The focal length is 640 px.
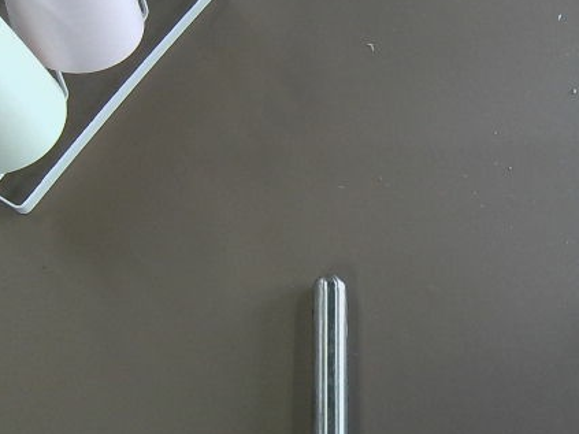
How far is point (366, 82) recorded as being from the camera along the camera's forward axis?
1.664ft

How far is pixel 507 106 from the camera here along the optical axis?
1.687 feet

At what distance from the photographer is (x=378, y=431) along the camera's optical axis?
0.433 m

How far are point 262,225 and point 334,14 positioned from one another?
188 mm

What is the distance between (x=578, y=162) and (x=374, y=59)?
187 millimetres

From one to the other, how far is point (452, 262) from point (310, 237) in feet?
0.360

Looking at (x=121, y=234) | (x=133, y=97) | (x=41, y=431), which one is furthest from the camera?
(x=133, y=97)

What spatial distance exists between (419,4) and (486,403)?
12.85 inches

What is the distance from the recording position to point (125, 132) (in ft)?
1.566

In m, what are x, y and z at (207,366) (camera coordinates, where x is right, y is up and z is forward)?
(-0.055, -0.101, 0.436)

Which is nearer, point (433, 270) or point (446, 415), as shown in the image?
point (446, 415)

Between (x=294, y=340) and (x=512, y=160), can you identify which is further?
(x=512, y=160)

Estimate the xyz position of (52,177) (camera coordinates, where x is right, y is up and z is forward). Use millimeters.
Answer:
(-162, 27, 458)

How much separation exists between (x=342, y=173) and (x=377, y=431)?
190 mm

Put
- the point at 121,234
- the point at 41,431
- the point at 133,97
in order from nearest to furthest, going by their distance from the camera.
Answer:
the point at 41,431
the point at 121,234
the point at 133,97

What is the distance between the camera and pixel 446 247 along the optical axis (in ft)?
1.559

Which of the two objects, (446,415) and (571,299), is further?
(571,299)

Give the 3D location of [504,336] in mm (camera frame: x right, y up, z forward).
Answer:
(160, -89, 460)

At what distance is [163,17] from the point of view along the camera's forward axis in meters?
0.505

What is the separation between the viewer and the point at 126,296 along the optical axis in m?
0.444

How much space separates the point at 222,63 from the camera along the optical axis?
0.500 metres

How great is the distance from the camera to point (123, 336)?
437 millimetres

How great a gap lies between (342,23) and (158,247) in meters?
0.232
